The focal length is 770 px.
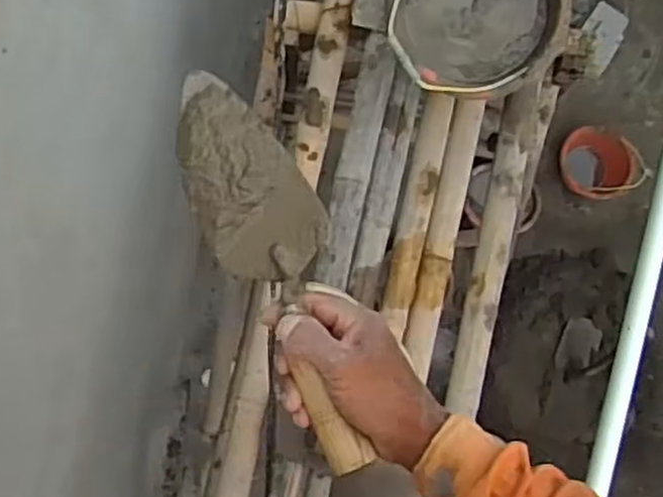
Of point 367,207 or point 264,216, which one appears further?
point 367,207

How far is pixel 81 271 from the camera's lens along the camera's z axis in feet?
4.597

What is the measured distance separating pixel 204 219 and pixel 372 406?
0.673 ft

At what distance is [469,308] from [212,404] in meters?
0.940

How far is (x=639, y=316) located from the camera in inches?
41.79

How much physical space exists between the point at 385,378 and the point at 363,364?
19mm

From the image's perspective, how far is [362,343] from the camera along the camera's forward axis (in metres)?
0.542

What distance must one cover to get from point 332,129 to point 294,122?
0.092 m

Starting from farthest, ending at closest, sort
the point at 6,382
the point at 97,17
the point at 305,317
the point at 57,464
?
the point at 57,464, the point at 97,17, the point at 6,382, the point at 305,317

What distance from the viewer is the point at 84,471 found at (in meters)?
1.687

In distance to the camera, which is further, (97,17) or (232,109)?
(97,17)

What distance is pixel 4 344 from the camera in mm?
1122

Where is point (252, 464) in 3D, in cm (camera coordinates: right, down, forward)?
(-13.9, 38.5, 138.5)

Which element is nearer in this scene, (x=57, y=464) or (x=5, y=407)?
(x=5, y=407)

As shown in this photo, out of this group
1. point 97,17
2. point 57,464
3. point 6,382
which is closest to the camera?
point 6,382

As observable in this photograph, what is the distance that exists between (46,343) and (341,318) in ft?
2.930

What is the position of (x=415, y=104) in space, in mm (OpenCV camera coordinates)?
(155, -265, 1419)

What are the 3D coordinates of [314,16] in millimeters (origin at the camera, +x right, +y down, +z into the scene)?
(-30, -428, 1447)

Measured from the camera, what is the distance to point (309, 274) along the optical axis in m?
1.383

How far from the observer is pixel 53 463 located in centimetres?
146.6

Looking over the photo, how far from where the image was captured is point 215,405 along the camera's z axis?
2.068 meters

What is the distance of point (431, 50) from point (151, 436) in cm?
192.3

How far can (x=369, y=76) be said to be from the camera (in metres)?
1.370
